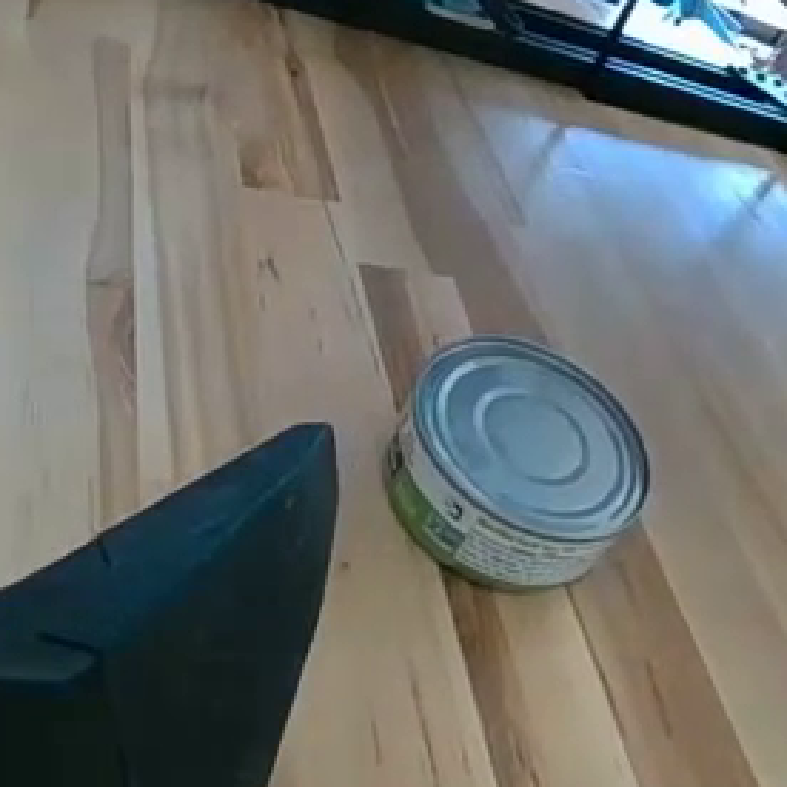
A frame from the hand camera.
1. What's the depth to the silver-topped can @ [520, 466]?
Somewhere near 29.1 centimeters.
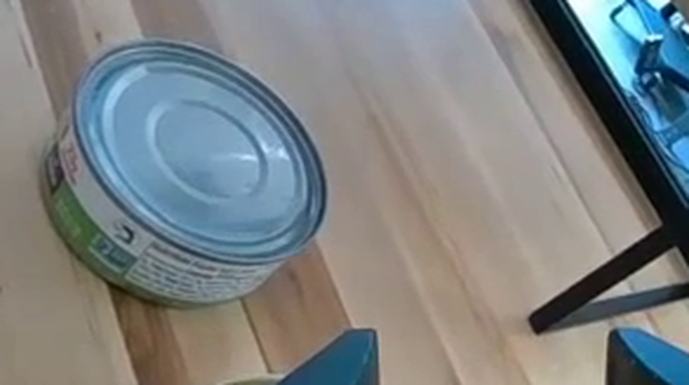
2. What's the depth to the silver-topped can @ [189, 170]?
Somewhere near 23.2 centimeters.
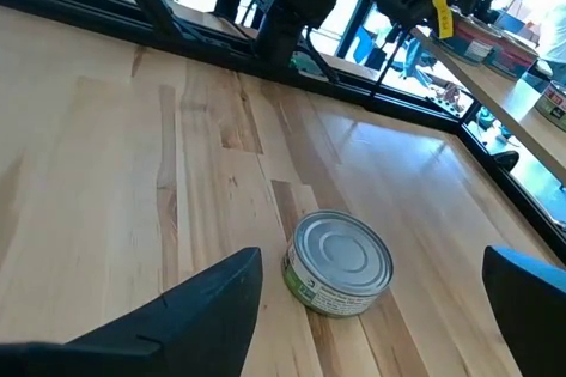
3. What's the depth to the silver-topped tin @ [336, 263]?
Somewhere near 29.1 centimeters.
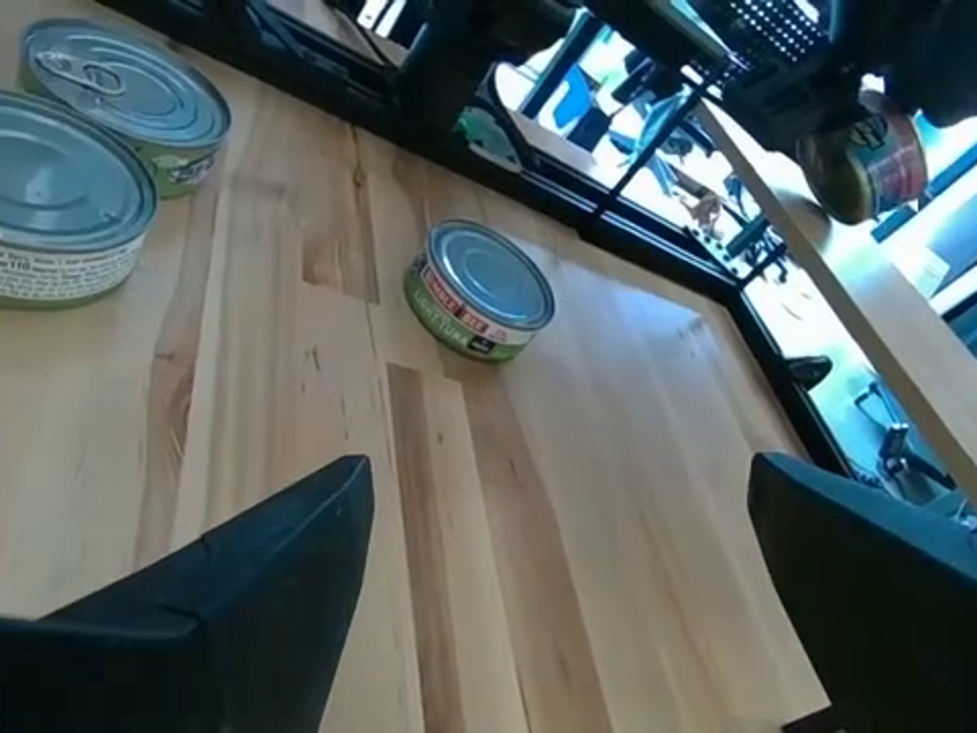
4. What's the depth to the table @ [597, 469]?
Somewhere near 37.8 centimeters.
